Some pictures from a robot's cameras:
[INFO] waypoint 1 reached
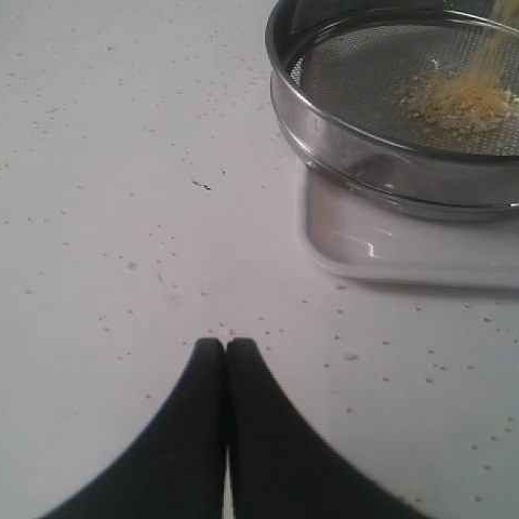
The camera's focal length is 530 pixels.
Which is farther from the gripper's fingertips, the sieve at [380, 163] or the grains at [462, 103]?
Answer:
the grains
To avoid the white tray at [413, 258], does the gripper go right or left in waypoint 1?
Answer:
left
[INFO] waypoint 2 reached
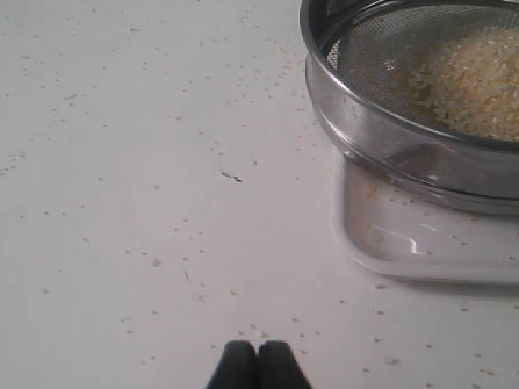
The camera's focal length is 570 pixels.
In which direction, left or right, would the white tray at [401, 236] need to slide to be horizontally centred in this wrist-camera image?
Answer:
left
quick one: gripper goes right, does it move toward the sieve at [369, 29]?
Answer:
yes
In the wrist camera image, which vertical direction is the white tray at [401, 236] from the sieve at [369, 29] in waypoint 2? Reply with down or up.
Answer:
down
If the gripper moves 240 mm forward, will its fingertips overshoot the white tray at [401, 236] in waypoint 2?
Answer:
yes
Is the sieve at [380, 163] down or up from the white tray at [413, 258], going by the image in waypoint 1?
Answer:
up
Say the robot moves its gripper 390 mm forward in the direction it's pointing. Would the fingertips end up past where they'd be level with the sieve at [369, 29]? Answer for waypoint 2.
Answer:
yes
